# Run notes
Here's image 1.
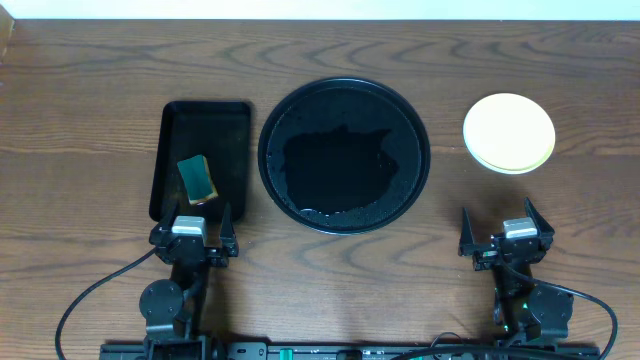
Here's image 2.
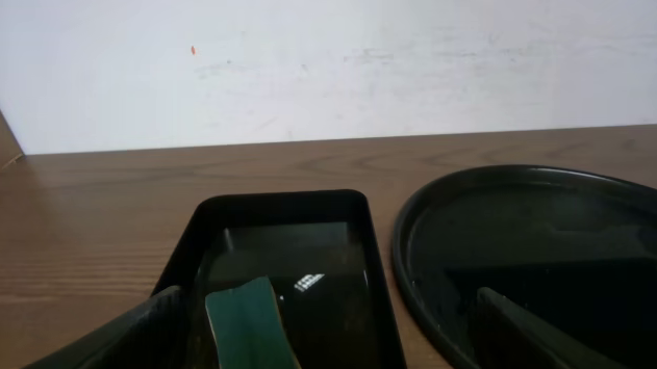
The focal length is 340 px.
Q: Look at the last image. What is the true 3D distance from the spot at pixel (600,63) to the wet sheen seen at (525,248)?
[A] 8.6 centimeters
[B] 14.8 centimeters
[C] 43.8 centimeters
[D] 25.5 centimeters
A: [C]
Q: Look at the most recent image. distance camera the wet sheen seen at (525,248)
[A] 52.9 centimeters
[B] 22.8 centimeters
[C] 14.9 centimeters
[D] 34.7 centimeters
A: [D]
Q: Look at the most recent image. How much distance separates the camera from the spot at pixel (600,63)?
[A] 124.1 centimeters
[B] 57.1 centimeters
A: [B]
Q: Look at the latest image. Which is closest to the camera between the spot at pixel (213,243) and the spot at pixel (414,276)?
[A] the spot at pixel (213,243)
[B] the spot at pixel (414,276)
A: [B]
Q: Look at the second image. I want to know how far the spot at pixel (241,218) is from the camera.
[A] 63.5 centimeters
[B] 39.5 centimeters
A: [B]
